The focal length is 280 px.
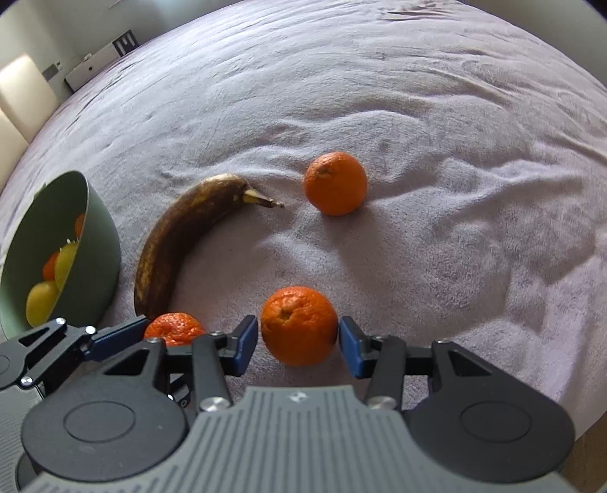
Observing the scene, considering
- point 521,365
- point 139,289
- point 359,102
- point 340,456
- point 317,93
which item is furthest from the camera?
point 317,93

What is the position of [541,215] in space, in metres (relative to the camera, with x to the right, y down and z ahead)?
(0.192, -0.032, 0.164)

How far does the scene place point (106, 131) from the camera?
45.0 centimetres

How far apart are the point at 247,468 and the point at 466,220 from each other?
0.656ft

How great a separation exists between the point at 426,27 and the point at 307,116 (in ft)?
1.280

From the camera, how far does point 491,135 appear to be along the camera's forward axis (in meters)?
0.210

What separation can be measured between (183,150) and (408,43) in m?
0.375

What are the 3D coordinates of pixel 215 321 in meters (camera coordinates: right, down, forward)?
(-0.059, 0.047, 0.191)

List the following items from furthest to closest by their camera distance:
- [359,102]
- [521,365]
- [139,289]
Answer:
[359,102] → [139,289] → [521,365]

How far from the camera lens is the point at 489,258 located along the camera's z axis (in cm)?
16.2

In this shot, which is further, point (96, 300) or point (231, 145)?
point (231, 145)

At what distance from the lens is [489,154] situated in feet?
0.663

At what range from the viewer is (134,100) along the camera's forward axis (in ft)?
1.623

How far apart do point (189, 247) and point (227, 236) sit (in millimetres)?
34

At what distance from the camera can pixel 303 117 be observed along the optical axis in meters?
0.275

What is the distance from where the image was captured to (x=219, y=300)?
0.199 metres

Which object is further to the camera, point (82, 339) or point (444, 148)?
point (444, 148)

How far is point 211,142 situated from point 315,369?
263 mm

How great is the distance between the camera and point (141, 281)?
19.7cm

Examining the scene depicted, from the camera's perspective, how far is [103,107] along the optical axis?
0.577 m

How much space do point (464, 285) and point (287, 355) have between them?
0.119 meters

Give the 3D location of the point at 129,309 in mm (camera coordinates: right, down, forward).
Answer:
(-151, 47, 216)

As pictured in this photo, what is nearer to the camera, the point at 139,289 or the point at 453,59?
the point at 139,289
